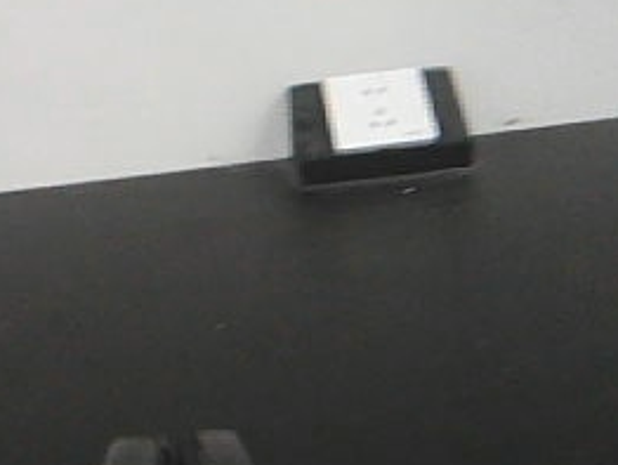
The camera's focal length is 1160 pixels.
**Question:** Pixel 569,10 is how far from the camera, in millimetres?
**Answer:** 1059 millimetres.

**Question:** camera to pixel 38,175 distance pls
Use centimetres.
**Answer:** 104.7 centimetres.

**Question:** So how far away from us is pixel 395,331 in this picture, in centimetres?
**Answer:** 71.6 centimetres.

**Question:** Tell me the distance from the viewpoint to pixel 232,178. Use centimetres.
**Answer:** 102.6 centimetres.

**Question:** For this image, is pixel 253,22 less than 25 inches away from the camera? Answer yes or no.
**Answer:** No.

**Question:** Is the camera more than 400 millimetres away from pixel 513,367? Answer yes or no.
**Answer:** Yes.

